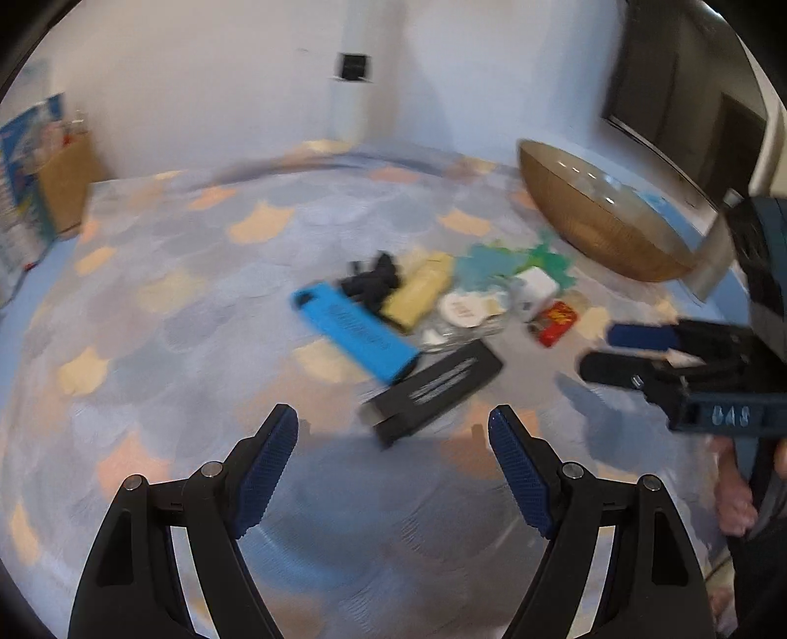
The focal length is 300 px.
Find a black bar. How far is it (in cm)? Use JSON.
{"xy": [433, 386], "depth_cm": 14.4}
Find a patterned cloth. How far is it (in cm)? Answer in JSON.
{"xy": [163, 314], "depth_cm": 15.9}
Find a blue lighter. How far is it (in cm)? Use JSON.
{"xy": [354, 337], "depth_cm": 15.7}
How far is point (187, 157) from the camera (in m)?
0.285
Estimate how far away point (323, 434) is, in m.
0.133
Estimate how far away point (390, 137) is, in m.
0.350
